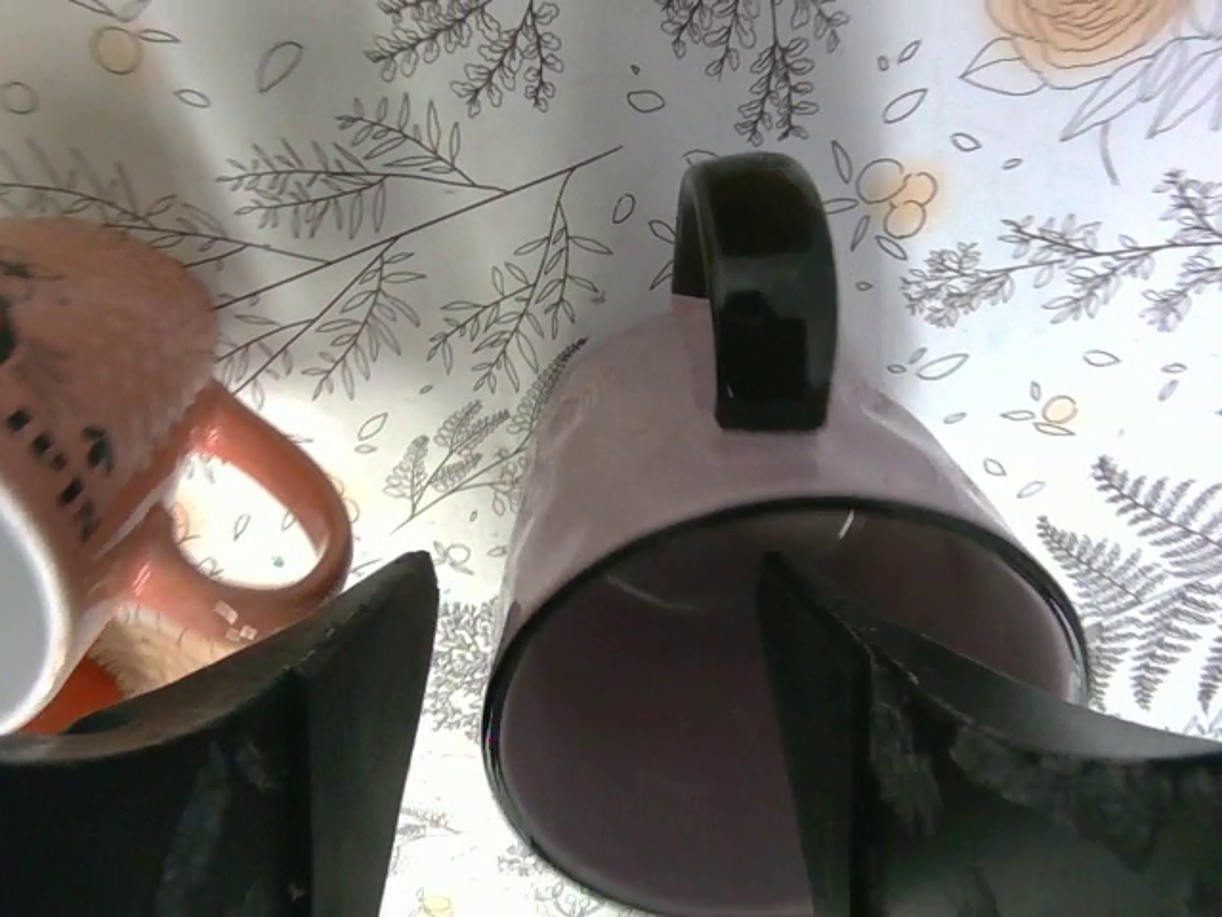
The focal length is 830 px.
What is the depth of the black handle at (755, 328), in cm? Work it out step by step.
Actual span ~ 3.6 cm
Endpoints: (755, 153), (755, 430)
Apparent span = 430 - 153 = 277 px
Distance = focal length * actual span / apparent span = 830 * 3.6 / 277 = 10.8 cm
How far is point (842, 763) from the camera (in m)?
0.099
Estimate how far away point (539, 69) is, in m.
0.154
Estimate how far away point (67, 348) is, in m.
0.115
